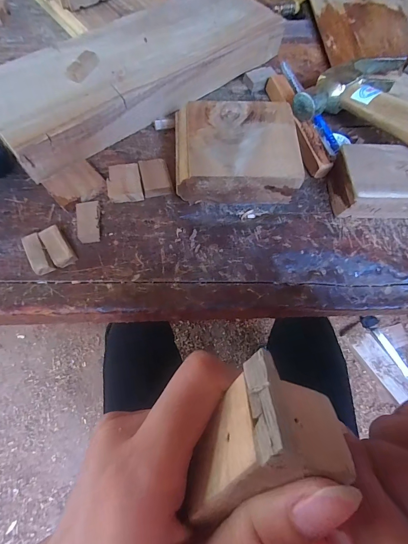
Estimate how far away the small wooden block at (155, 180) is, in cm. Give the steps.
Opposite edges: (152, 159), (159, 196)
Physical size across the view ≈ 3.4 cm
Size in the image = √((159 − 152)² + (196 − 159)²) = 38 px
Focal length ≈ 300 px
Distance from the camera = focal length × physical size ÷ size in the image = 300 × 3.4 ÷ 38 = 26.8 cm
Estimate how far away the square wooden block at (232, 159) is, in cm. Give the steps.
Opposite edges: (175, 153), (301, 153)
Physical size across the view ≈ 11.3 cm
Size in the image = 301 − 175 = 126 px
Distance from the camera = focal length × physical size ÷ size in the image = 300 × 11.3 ÷ 126 = 26.9 cm
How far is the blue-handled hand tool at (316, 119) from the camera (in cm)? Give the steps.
Opposite edges: (280, 64), (338, 150)
Physical size across the view ≈ 10.7 cm
Size in the image = √((338 − 280)² + (150 − 64)²) = 104 px
Distance from the camera = focal length × physical size ÷ size in the image = 300 × 10.7 ÷ 104 = 30.9 cm
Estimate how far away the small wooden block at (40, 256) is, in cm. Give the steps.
Opposite edges: (26, 235), (46, 274)
Physical size across the view ≈ 3.4 cm
Size in the image = √((46 − 26)² + (274 − 235)²) = 44 px
Distance from the camera = focal length × physical size ÷ size in the image = 300 × 3.4 ÷ 44 = 23.2 cm
